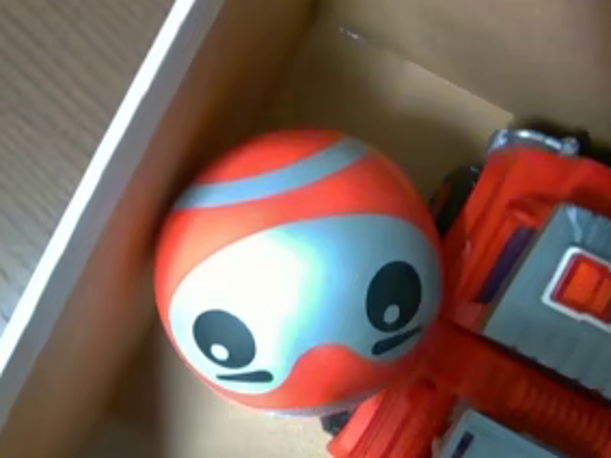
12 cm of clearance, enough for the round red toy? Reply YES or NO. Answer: YES
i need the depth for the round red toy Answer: From where the picture was taken, the round red toy is about 11.5 cm away.
